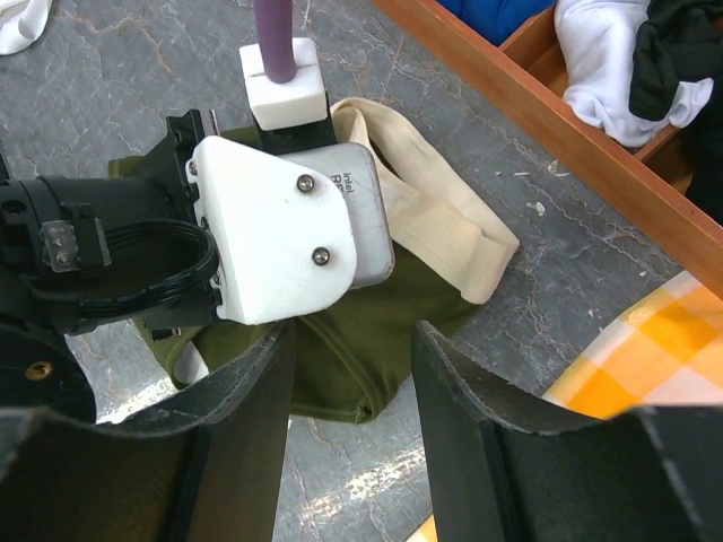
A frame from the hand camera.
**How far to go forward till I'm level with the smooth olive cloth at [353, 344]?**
5.9 cm.

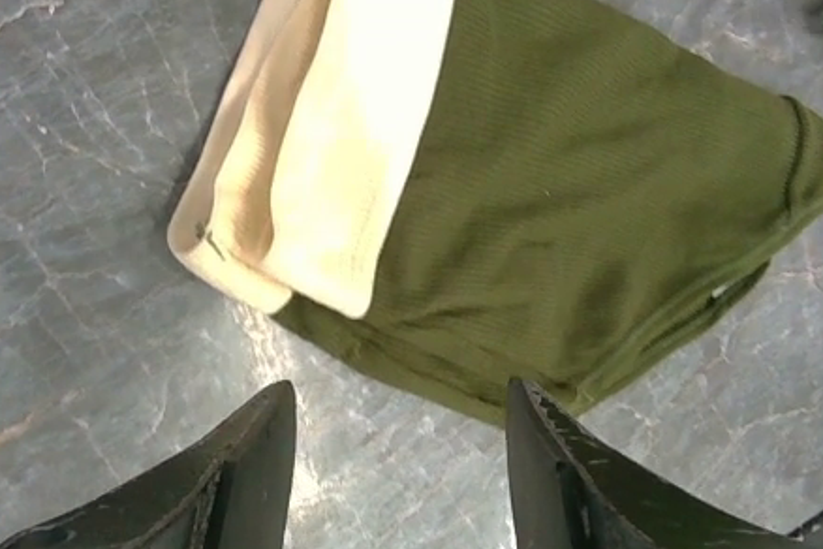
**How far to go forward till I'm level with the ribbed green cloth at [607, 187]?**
11.1 cm.

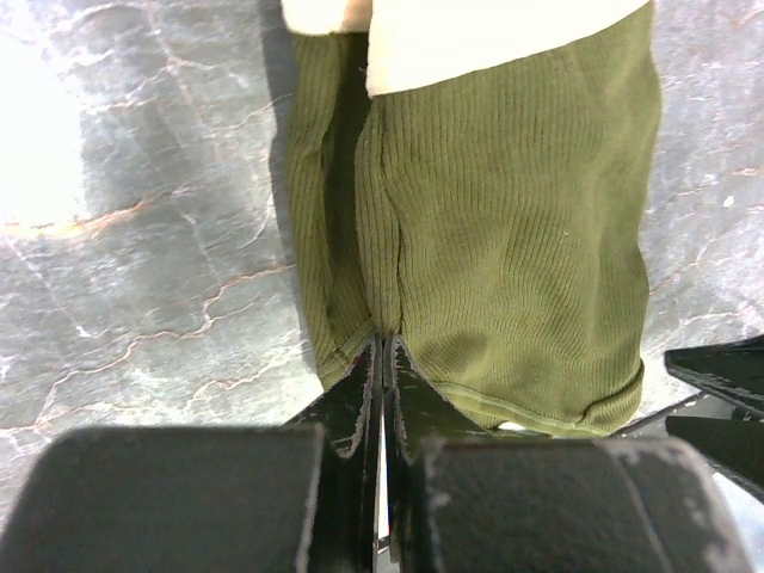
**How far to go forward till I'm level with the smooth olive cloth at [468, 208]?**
4.1 cm.

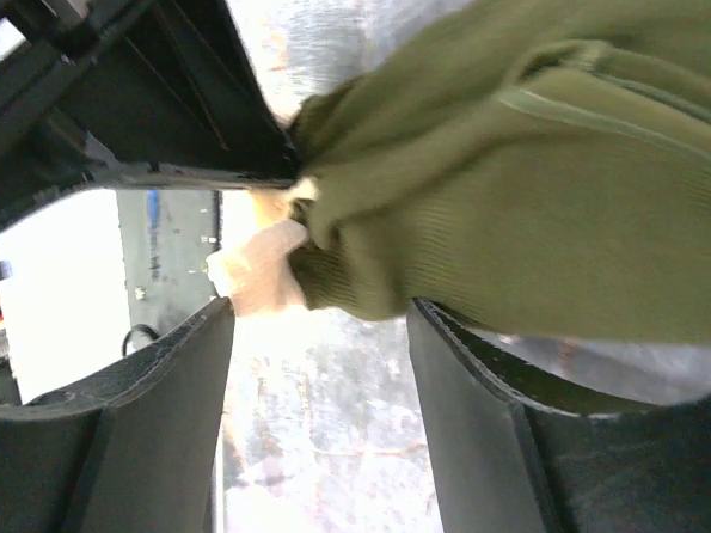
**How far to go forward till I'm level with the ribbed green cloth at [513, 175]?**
0.7 cm.

